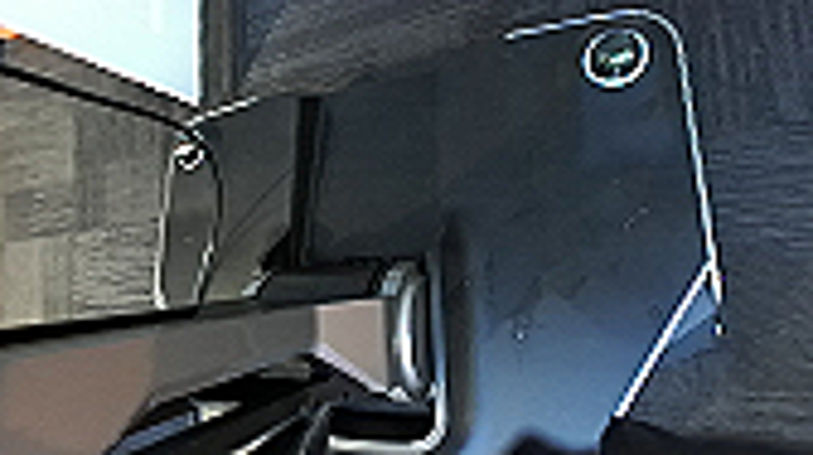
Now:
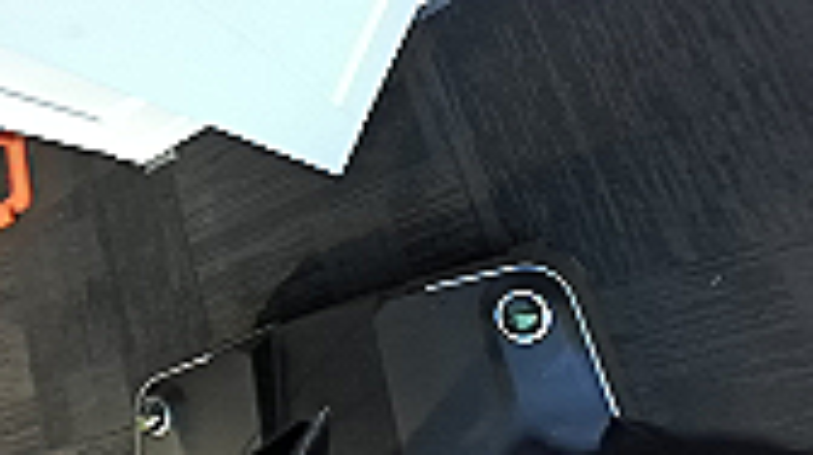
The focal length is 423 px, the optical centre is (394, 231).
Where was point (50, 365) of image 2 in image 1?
[94, 152]
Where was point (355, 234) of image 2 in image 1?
[422, 53]
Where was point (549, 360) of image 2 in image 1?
[633, 109]
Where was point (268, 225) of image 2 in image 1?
[332, 34]
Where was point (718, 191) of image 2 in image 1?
out of view
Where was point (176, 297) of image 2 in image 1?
[224, 99]
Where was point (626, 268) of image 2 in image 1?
[717, 120]
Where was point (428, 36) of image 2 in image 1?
out of view
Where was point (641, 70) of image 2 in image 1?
out of view
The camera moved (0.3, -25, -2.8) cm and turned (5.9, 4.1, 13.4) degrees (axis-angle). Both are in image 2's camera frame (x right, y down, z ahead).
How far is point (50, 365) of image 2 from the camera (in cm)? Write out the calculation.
Same point in image 1: (94, 152)
Lens distortion: small
Without the rotation = (94, 152) rotated by (-5.9, -4.1, -13.4) degrees = (42, 271)
Parallax in y = 271 − 365 = -94 px
Pixels from centre = 271 − 231 = 40 px
Depth = (focal length × move down − pixels from centre × move ahead) ÷ parallax = (423 × (-25) − 40 × (-2.8)) ÷ (-94) = (-10575 − (-112)) ÷ (-94) = -10463 ÷ (-94) = 111.3 cm
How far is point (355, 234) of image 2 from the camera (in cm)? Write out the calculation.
Same point in image 1: (422, 53)
Lens distortion: small
Without the rotation = (422, 53) rotated by (-5.9, -4.1, -13.4) degrees = (356, 104)
Parallax in y = 104 − 234 = -130 px
Pixels from centre = 104 − 231 = -127 px
Depth = (focal length × move down − pixels from centre × move ahead) ÷ parallax = (423 × (-25) − (-127) × (-2.8)) ÷ (-130) = (-10575 − 355.6) ÷ (-130) = -10930.6 ÷ (-130) = 84.1 cm
